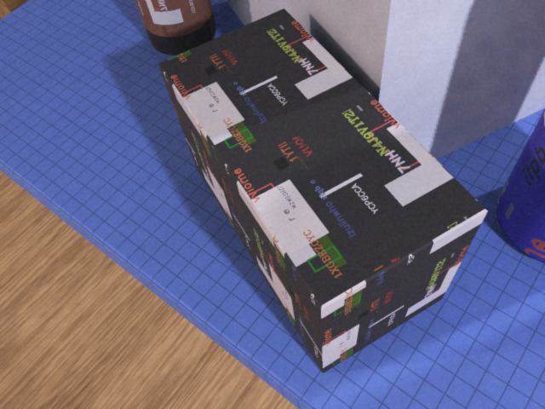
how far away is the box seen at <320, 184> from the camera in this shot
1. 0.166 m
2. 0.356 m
1
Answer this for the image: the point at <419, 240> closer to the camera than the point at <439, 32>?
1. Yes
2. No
1
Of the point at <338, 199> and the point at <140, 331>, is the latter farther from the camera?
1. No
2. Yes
2
